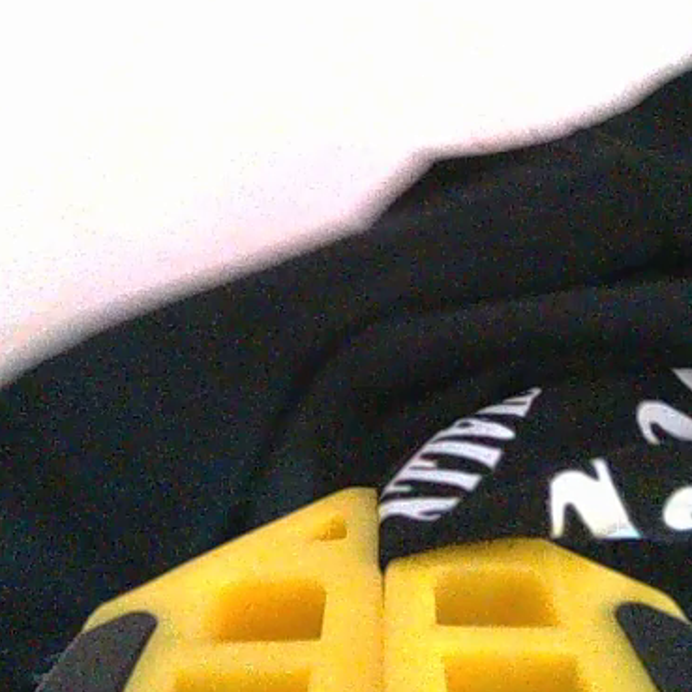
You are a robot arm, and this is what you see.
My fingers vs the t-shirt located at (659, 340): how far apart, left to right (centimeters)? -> 3.5 centimeters to the right.
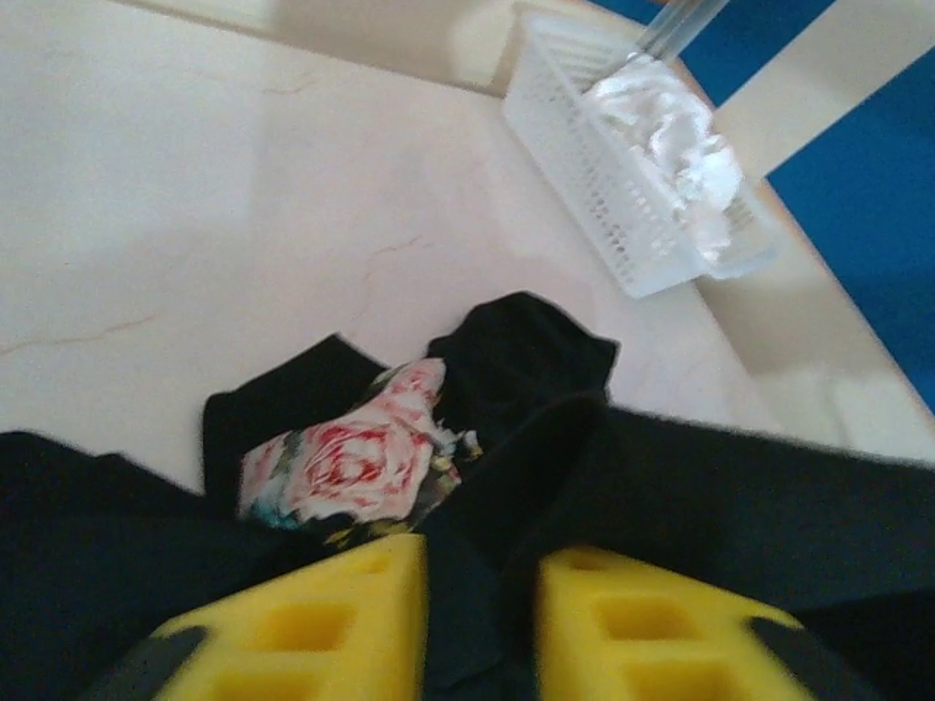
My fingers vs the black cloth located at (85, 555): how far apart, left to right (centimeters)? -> 14.3 centimeters to the left.
